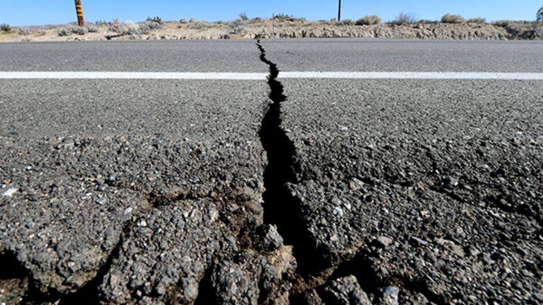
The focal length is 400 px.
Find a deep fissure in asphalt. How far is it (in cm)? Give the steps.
Pixel: (283, 176)
Edge pixels: (259, 40), (303, 274)
Size in pixels = √((303 − 259)² + (274 − 40)²) = 238 px
Real size ≈ 90.0 cm
Distance from the camera = focal length × real size / size in pixels = 400 × 90.0 / 238 = 151.3 cm
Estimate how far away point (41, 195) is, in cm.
142.0
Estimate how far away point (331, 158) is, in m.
1.581
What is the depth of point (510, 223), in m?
1.354
